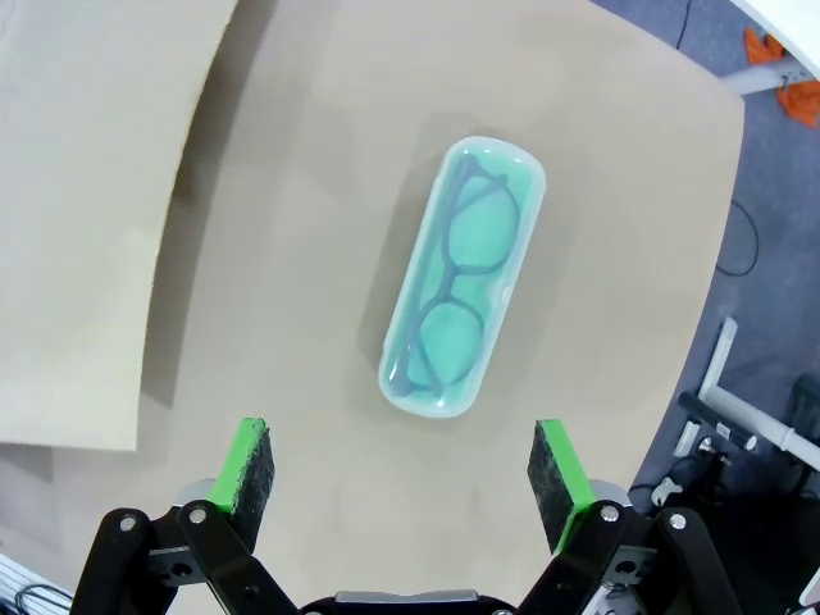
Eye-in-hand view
Q1. I'd like to know the width of the mint green case.
A: 3.2 cm
B: 6.3 cm
A1. B

Q2. How long is the mint green case, as best you can tell?
A: 17.1 cm
B: 12.0 cm
A2. A

Q3. The table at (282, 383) is how far from the camera?
A: 6.7 cm
B: 30.0 cm
C: 14.2 cm
D: 3.2 cm
A3. B

Q4. Distance between the mint green case at (464, 276) and the table please
A: 13.7 cm
B: 19.6 cm
C: 9.6 cm
A4. A

